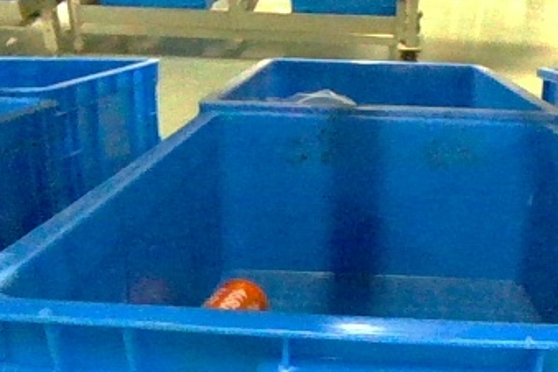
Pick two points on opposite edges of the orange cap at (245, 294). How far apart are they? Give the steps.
True size ≈ 4.3 cm
Opposite edges: (211, 294), (265, 294)
Size in the image = 265 - 211 = 54 px
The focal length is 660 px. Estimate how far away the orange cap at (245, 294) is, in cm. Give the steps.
Distance from the camera = focal length * true size / size in the image = 660 * 4.3 / 54 = 52.6 cm
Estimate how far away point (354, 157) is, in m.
0.605
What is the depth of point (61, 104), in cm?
71.6
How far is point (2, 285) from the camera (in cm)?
23.8
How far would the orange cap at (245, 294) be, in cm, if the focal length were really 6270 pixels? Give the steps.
Distance from the camera = focal length * true size / size in the image = 6270 * 4.3 / 54 = 499.3 cm
